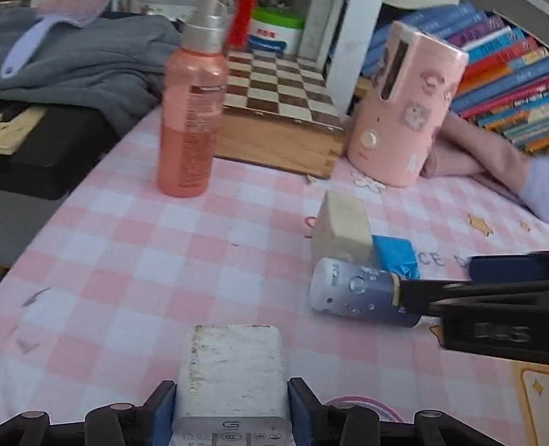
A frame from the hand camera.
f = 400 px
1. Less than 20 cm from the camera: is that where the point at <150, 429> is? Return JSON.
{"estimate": true}
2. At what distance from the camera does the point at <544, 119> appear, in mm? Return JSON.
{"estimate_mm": 584}
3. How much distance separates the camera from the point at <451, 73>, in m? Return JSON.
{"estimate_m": 0.340}
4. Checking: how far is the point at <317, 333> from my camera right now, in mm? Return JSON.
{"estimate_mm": 235}
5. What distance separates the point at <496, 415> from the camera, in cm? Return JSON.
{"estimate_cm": 21.9}
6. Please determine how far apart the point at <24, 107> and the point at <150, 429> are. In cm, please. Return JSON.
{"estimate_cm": 37.5}
